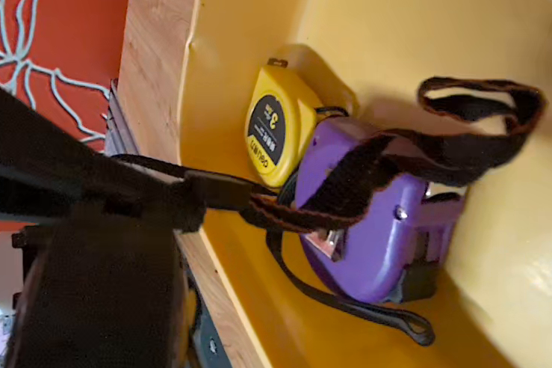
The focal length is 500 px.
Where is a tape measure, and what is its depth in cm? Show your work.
Pixel: (286, 108)
Edges: (248, 155), (306, 83)
Apparent size = √((306 − 248)² + (155 − 83)²) = 92 px
Real size ≈ 5.1 cm
Depth = focal length × real size / apparent size = 500 × 5.1 / 92 = 27.7 cm
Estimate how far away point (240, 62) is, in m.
0.287
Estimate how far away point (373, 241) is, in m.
0.192
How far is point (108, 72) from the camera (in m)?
0.746
